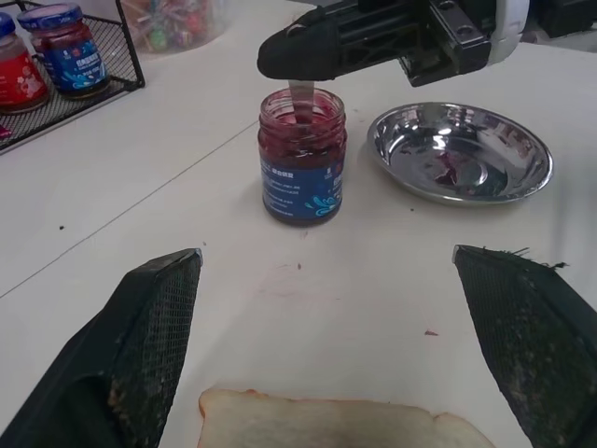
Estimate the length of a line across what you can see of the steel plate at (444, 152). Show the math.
Physical size: about 13.9 cm
Edges: (368, 143), (553, 166)
Apparent size = sqrt((553 - 368)^2 + (166 - 143)^2) = 186 px
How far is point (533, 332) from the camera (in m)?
0.069
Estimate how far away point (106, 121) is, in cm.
37.0
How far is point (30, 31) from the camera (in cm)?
35.6
